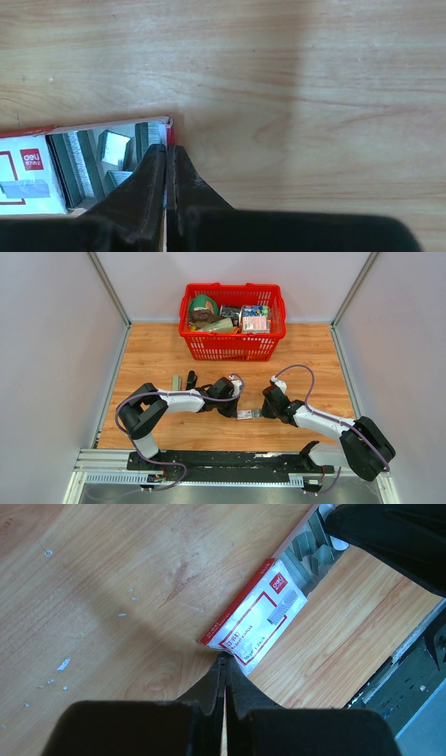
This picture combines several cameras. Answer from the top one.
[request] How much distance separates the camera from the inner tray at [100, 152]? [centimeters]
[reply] 15.0cm
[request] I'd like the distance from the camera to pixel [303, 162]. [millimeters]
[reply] 147mm
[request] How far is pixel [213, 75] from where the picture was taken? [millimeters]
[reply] 139mm
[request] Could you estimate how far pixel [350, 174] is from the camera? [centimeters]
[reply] 14.6cm
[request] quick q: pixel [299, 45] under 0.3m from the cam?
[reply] yes
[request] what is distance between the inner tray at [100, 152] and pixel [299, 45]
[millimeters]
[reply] 89mm
